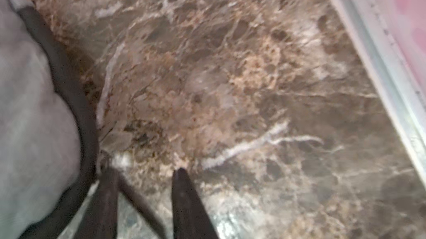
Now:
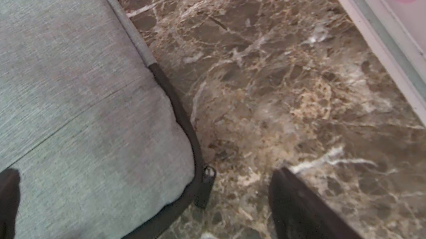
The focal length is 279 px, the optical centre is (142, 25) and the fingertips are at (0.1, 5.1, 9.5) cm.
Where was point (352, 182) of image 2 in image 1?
[293, 164]
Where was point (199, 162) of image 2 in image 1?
[90, 152]
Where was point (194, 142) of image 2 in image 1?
[86, 123]
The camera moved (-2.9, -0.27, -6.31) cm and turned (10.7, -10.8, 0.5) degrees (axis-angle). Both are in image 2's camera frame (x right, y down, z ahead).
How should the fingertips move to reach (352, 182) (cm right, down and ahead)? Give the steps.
Same point in image 1: (293, 164)
Lens distortion: small
Corrected for the turn = (293, 164) rotated by (-10.7, 10.8, -0.5) degrees = (400, 263)
Parallax in y = 263 − 182 = 81 px
Pixels from centre = 263 − 25 = 238 px
Depth = (focal length × move down − pixels from centre × move ahead) ÷ parallax = (279 × (-0.27) − 238 × (-6.31)) ÷ 81 = (-75.33 − (-1501.78)) ÷ 81 = 1426.45 ÷ 81 = 17.6 cm
Right of the camera ≈ 13.3 cm
Down from the camera ≈ 9.3 cm
Offset = (right, down, depth) − fingertips = (13.3, 9.3, 17.6) − (0.1, 5.1, 9.5) = (13.2, 4.2, 8.1) cm
Would closing now pinch that exact spot? no
